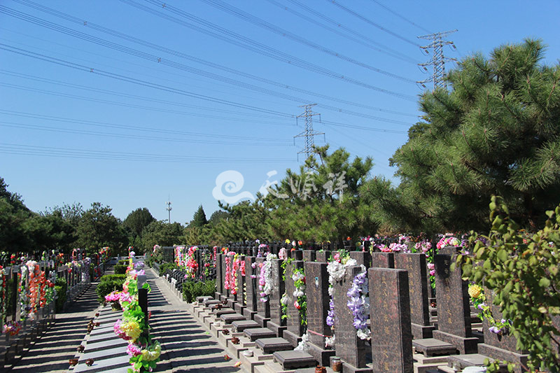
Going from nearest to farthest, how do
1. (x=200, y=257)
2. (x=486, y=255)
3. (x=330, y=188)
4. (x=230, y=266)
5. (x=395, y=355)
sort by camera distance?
(x=486, y=255)
(x=395, y=355)
(x=230, y=266)
(x=330, y=188)
(x=200, y=257)

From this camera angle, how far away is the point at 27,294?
10008 millimetres

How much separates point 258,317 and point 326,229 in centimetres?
507

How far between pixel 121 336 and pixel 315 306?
9.12ft

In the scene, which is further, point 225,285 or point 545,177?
point 225,285

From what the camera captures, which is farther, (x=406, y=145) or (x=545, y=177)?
(x=406, y=145)

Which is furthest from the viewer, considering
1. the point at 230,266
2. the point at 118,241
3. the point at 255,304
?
the point at 118,241

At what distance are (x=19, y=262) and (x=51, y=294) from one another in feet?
21.3

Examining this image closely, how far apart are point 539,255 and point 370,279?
277cm

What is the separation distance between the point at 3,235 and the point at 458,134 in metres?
17.1

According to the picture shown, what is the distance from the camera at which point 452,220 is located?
24.4 feet

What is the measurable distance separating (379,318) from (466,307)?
233 centimetres

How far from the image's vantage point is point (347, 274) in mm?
5898

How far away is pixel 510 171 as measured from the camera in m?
6.46

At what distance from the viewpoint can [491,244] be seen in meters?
2.83

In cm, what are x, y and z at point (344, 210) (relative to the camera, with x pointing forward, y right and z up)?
(1406, 201, -74)

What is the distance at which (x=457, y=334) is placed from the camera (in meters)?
6.76

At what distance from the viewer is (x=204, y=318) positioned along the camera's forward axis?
1145 cm

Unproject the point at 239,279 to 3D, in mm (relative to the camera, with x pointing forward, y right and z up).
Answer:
(11406, -1032, -2345)

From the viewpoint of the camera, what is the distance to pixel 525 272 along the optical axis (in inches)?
99.0

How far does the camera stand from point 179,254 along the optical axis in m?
25.1

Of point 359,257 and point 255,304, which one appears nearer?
point 359,257

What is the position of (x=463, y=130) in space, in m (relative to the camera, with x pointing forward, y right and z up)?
(6.46, 2.62, 0.80)
